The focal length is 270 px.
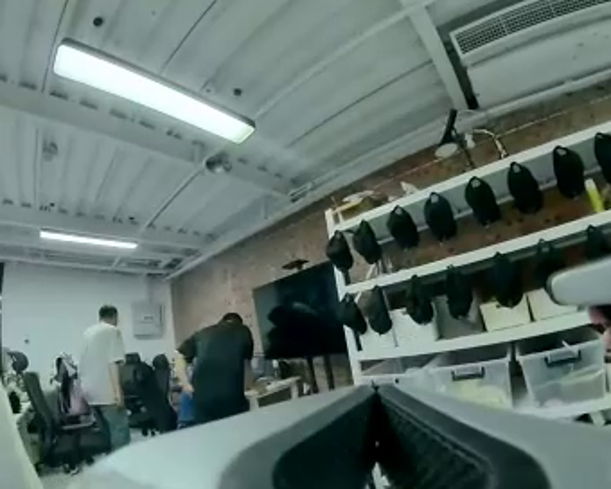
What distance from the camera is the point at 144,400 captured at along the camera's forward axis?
2.08 m

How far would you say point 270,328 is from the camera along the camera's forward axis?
245.0cm

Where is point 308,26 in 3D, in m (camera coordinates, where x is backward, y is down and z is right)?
(-1.361, -1.266, -0.040)

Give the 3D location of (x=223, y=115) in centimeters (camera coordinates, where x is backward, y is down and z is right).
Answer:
(-152.1, -73.7, -49.2)

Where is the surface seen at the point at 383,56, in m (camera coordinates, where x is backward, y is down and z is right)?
(-1.563, -1.270, 0.468)

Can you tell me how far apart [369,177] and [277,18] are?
1477mm

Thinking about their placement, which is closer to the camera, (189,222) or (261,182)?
(261,182)

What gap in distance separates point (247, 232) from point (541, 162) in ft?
10.06

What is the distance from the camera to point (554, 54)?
3.420 feet

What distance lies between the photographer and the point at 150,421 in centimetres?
263.7

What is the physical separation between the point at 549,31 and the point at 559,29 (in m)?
0.08

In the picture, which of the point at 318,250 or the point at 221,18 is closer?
the point at 221,18

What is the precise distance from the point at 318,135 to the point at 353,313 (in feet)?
5.32

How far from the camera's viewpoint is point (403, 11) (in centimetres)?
107.2

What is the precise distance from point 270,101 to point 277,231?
1.67 metres

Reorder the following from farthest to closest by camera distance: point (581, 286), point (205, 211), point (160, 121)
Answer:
point (205, 211)
point (160, 121)
point (581, 286)

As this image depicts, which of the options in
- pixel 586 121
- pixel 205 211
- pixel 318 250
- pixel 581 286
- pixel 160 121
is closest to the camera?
pixel 581 286

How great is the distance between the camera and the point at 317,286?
207.5 centimetres

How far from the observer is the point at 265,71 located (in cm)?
166.1

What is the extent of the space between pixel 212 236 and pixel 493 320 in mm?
4001

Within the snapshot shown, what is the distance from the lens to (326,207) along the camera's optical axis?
270.8cm

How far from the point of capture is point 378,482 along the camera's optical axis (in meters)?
1.33

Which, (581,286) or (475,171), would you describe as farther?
(475,171)
